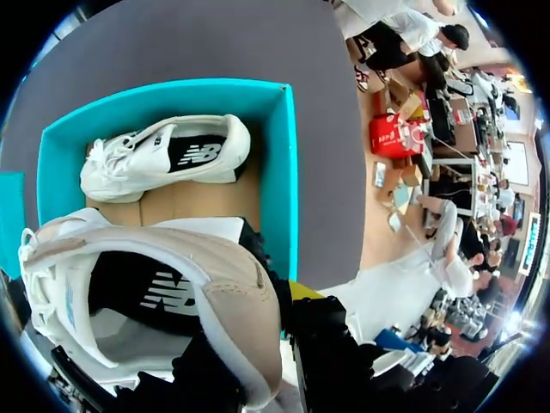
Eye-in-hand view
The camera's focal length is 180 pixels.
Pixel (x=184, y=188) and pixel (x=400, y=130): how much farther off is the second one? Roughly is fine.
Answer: approximately 26 inches
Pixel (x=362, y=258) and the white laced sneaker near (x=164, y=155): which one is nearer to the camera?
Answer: the white laced sneaker near (x=164, y=155)
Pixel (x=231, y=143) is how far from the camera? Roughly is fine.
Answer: approximately 7 inches
